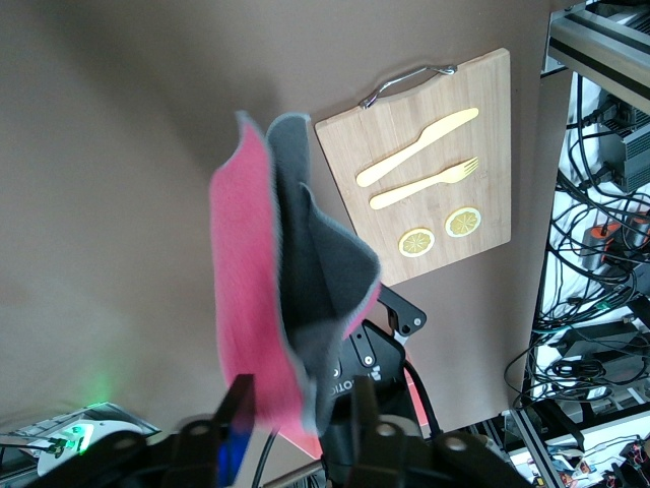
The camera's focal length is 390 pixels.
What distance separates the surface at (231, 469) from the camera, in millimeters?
126
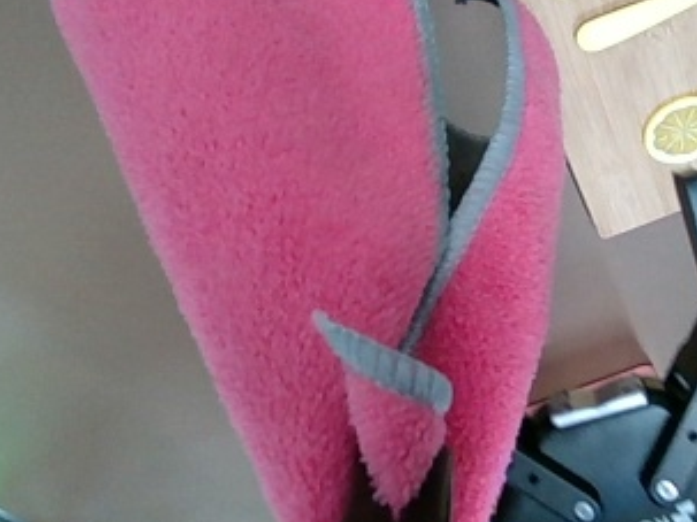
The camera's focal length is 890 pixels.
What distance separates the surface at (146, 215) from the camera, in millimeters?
174
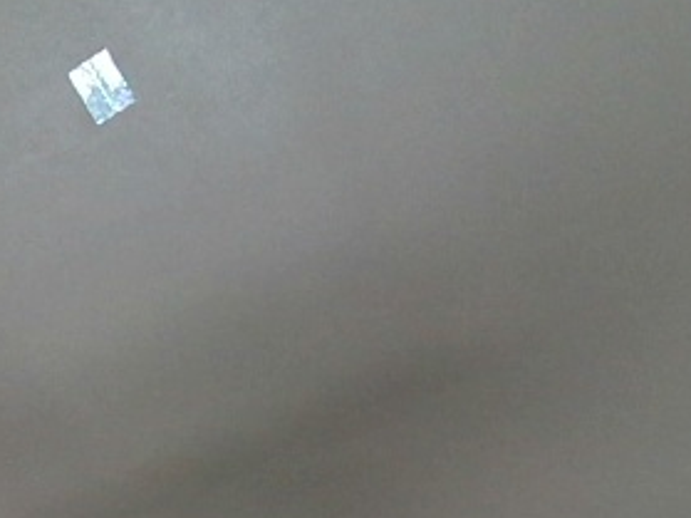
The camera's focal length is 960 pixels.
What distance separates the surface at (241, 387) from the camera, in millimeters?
522
